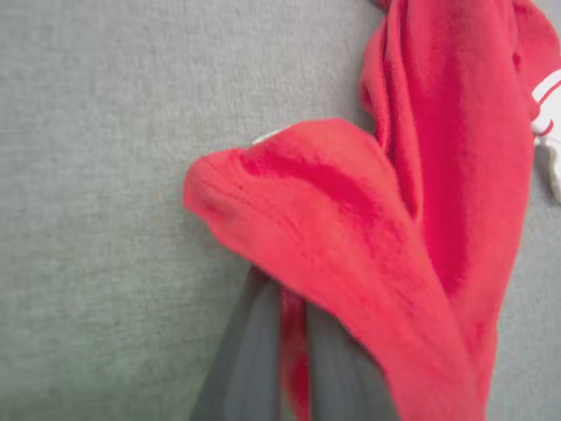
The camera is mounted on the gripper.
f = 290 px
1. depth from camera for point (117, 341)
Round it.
About 0.09 metres
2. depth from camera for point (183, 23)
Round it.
About 0.13 metres
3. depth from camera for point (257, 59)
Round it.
About 0.14 metres
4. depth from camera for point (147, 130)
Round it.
About 0.11 metres
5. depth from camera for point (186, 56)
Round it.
About 0.12 metres
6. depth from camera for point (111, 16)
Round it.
About 0.12 metres
